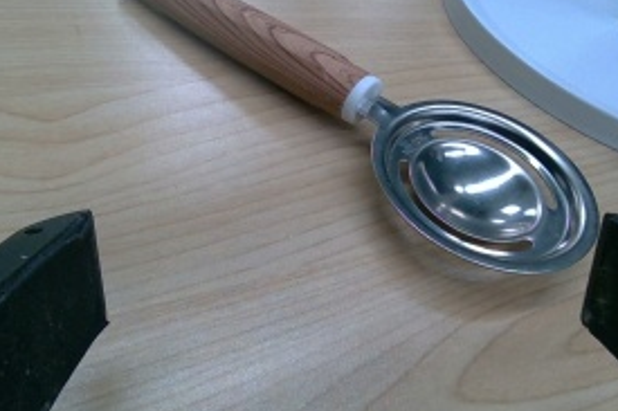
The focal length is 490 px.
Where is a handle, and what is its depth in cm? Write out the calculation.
Pixel: (261, 41)
Endpoints: (233, 58), (258, 13)
Apparent size = √((258 − 233)² + (58 − 13)²) = 51 px
Actual size ≈ 1.8 cm
Depth = focal length × actual size / apparent size = 490 × 1.8 / 51 = 17.3 cm
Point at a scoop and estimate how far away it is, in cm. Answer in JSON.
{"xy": [486, 187], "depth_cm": 15.3}
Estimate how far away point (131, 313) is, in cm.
11.7
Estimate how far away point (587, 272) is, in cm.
15.3
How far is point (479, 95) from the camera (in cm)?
20.5
